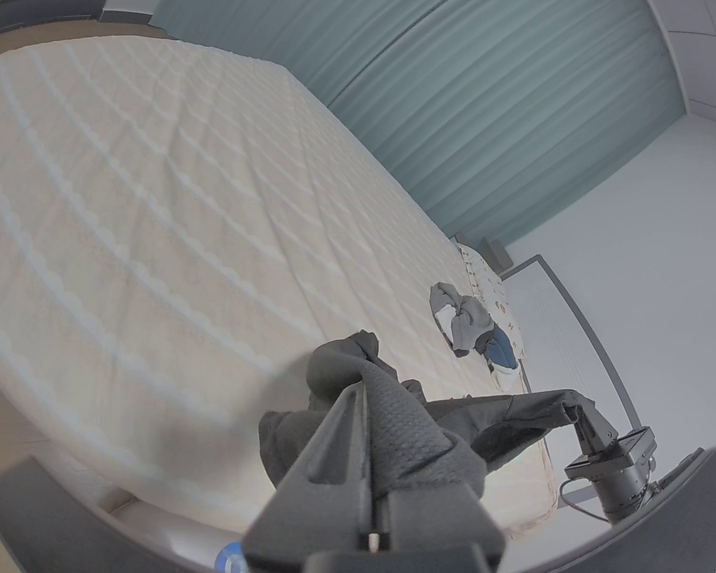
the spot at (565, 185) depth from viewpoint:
139 centimeters.
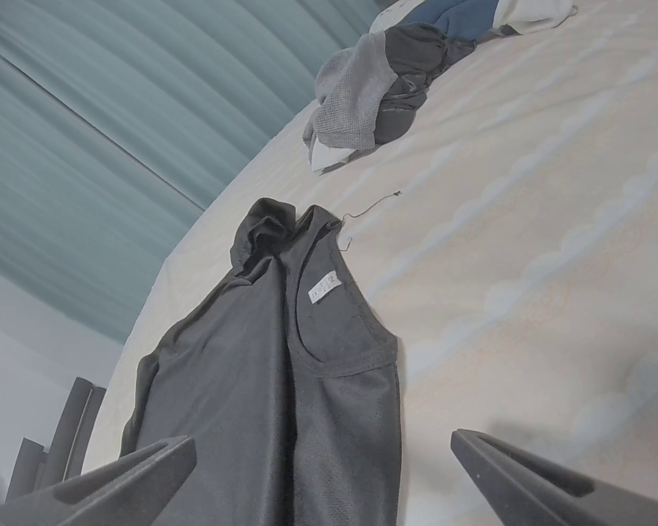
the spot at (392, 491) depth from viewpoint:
10 centimeters.
